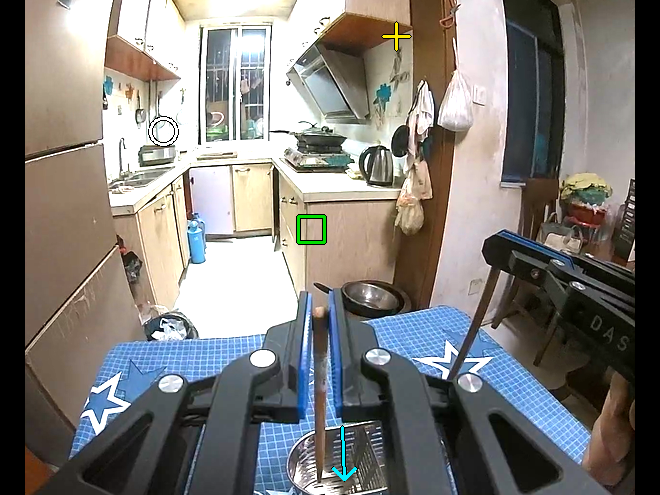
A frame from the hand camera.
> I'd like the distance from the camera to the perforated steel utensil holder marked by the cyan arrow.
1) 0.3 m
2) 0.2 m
1
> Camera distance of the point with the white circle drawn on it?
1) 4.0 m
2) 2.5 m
2
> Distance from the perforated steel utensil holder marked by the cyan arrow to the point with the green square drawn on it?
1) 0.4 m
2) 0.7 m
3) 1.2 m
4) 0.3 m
3
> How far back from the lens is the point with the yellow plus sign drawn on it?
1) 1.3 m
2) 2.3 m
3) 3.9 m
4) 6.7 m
1
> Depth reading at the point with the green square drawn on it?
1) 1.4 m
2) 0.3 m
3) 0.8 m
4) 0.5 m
1
